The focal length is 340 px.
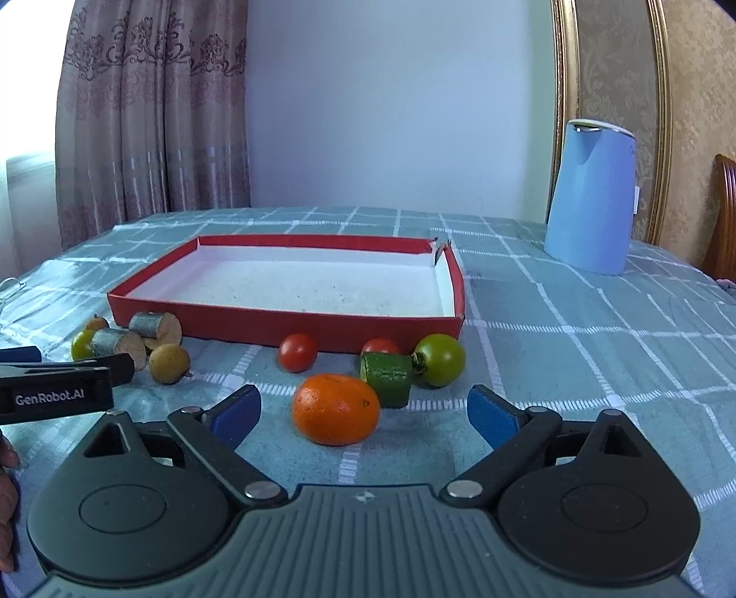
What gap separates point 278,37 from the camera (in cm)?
103.0

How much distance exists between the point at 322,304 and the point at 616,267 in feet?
1.413

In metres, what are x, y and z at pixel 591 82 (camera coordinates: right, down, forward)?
(0.654, -0.651, 0.667)

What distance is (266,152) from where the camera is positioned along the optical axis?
4.180 feet

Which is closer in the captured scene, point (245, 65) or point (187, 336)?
point (187, 336)

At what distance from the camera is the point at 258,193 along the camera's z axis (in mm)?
1367

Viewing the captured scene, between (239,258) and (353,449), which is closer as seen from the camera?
(353,449)

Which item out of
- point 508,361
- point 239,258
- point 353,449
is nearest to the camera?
point 353,449

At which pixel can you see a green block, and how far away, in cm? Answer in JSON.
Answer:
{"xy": [387, 377], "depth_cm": 18.3}

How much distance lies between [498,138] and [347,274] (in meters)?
0.886

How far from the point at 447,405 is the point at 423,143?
1.058m

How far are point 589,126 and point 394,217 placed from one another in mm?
399

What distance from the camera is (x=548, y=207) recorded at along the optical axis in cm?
95.1

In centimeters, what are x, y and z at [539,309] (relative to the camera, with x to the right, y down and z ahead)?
(17.3, 0.1, 31.1)

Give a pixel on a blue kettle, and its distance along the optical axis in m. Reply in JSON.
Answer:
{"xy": [591, 215], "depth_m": 0.401}

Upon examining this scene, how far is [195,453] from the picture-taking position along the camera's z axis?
6.6cm

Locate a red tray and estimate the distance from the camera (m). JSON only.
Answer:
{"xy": [322, 328], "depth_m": 0.232}

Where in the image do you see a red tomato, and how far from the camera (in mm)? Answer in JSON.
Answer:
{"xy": [298, 352], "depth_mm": 220}

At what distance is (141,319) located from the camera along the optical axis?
8.73 inches

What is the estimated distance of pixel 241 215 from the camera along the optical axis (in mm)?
683

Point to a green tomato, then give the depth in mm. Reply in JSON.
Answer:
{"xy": [439, 359], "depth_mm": 202}

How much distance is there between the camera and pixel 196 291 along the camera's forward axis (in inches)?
13.03
